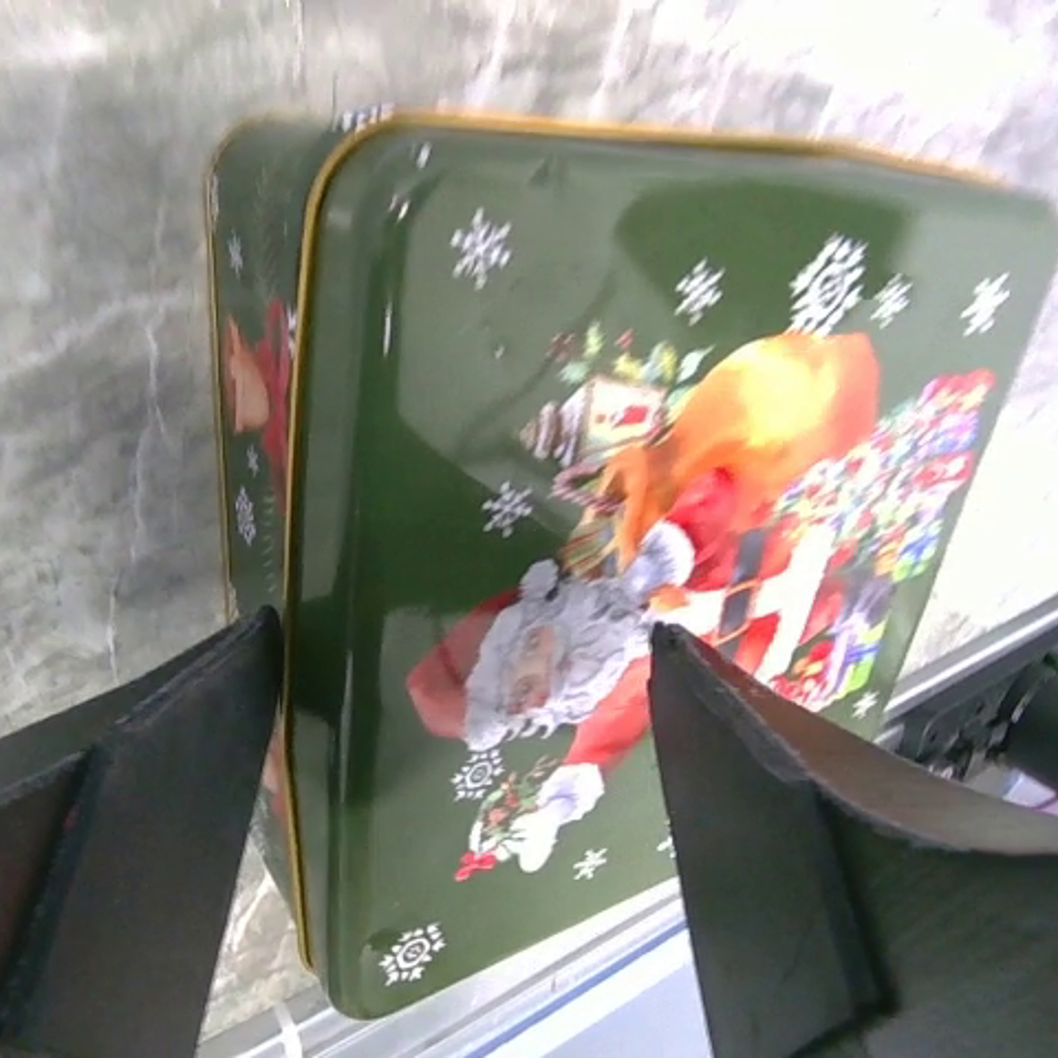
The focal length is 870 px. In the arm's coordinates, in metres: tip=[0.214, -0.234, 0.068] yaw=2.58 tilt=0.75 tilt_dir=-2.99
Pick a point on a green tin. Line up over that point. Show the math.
Green tin: pixel (567, 386)
Going straight down, the gripper lands at: (463, 637)
Offset right in the picture ≈ 0.013 m
Offset up in the picture ≈ 0.045 m
Picture right, in the arm's axes = (cos(yaw), sin(yaw)) = (cos(2.58), sin(2.58)) = (-0.846, 0.533)
Picture up, in the arm's axes = (-sin(yaw), cos(yaw)) = (-0.533, -0.846)
Move = offset right × picture right + offset up × picture up = 0.013 × (-0.846, 0.533) + 0.045 × (-0.533, -0.846) = (-0.035, -0.031) m
Goal = tip + move = (0.214, -0.234) + (-0.035, -0.031) = (0.179, -0.265) m
Length of the move = √((-0.035)² + (-0.031)²) = 0.047 m
Lined up before moving (within 0.02 m)? 0.047 ≥ 0.02, so no
